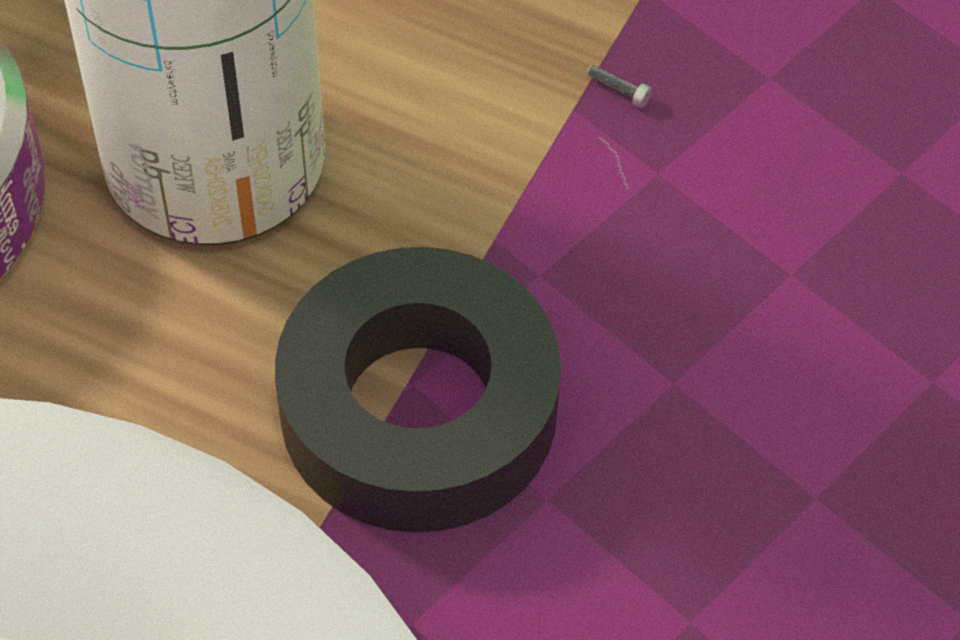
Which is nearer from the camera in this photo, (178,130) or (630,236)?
(178,130)

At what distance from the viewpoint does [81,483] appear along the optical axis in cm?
45.6

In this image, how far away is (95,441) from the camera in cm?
46.0

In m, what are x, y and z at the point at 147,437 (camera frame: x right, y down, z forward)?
(-0.071, 0.025, 0.460)

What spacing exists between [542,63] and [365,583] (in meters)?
0.156

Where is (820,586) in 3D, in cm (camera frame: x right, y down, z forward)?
(7.3, 5.7, 45.9)

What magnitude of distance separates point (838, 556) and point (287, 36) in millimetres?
163

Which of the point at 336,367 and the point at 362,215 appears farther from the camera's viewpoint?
the point at 362,215

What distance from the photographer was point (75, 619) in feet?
1.461

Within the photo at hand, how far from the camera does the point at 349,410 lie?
459 millimetres

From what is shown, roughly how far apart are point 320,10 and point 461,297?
0.353 feet

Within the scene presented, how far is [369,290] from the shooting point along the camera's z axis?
476 mm

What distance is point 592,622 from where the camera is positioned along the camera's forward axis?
1.490 feet

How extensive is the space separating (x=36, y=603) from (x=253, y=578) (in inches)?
1.81

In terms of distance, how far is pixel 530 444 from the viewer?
45.6cm

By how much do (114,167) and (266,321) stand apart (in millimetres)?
49

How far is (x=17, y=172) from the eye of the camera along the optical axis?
48.2 centimetres

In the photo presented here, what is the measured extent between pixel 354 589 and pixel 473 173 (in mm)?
121

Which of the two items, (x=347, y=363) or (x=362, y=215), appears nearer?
(x=347, y=363)

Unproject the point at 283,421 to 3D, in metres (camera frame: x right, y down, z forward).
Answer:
(-0.043, 0.022, 0.464)

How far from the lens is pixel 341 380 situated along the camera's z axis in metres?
0.463
